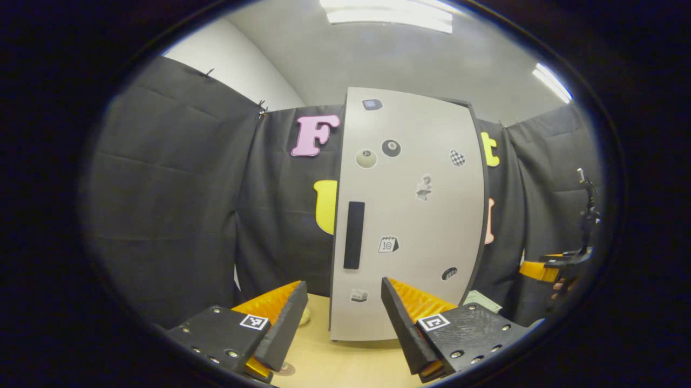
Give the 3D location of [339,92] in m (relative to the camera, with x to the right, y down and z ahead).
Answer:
(-0.052, -1.898, 2.279)

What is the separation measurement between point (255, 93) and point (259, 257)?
1.891 metres

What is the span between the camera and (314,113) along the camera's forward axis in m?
1.050

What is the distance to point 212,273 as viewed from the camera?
70.8cm

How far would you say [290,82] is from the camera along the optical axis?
2.016 m

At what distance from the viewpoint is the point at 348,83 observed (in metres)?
2.007

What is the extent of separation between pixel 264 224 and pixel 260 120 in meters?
0.846

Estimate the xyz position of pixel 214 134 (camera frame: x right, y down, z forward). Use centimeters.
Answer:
(-77.8, -43.5, 76.8)

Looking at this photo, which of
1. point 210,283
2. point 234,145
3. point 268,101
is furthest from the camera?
point 268,101

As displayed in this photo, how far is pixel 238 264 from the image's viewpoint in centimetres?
92.6

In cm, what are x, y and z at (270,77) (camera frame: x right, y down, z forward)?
(-92.6, -175.9, 154.9)

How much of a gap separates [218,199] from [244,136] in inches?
20.62

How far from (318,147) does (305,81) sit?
1954 mm

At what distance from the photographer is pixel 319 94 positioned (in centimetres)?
235.5

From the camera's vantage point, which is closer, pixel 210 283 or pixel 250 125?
pixel 210 283

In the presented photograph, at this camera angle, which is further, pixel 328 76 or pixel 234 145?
pixel 328 76

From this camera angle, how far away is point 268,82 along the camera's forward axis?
5.125 feet

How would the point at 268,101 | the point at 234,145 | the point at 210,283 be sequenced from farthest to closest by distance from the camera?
1. the point at 268,101
2. the point at 234,145
3. the point at 210,283

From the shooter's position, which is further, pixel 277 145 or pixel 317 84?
pixel 317 84

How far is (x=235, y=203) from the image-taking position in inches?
37.75

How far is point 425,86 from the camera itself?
1.684 metres

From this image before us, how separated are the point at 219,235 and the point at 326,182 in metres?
0.737

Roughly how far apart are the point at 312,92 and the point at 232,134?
208.2 cm
